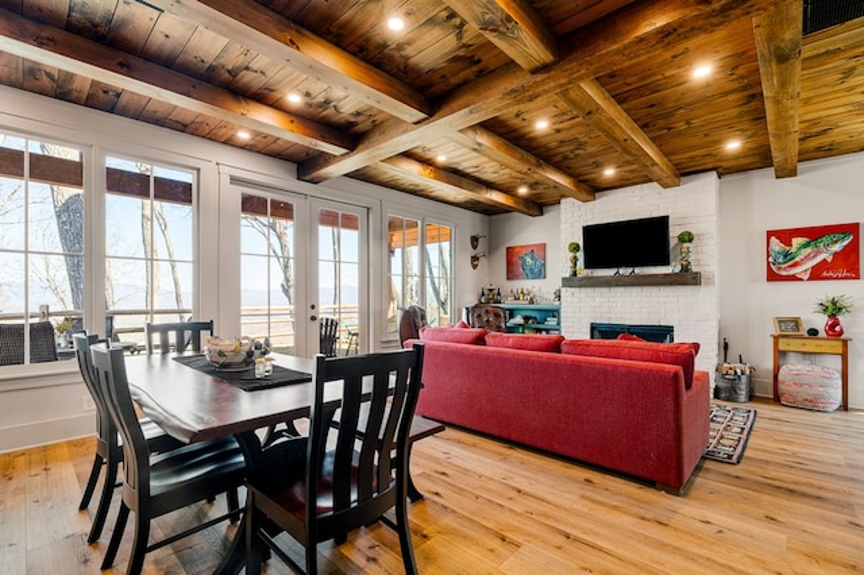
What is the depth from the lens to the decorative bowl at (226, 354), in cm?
223.2
